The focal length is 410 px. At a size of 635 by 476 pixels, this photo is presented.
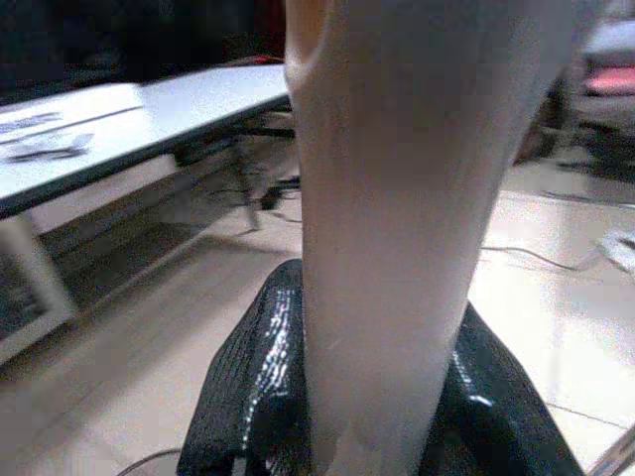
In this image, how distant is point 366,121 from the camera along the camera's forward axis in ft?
0.161

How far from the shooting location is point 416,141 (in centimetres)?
4.9

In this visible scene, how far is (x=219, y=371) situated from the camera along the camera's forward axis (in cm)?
6.1

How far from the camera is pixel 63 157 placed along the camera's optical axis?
0.669m

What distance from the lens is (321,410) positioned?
61 mm

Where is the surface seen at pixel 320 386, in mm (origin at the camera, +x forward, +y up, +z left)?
(60, -22, 0)

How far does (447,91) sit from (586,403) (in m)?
0.994

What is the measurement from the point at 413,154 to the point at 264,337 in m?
0.034

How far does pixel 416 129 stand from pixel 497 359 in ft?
0.121

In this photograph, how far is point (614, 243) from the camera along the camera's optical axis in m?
1.090

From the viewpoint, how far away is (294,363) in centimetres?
5.9

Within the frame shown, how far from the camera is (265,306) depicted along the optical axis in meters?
0.067

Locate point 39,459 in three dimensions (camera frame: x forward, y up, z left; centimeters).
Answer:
(87.1, -48.2, 60.5)

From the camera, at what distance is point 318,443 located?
6.3 cm

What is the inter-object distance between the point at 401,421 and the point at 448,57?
0.158 feet

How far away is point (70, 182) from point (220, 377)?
1.944ft

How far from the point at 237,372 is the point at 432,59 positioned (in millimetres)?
49

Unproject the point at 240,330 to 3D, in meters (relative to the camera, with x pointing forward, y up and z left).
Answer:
(0.070, -0.016, 0.014)
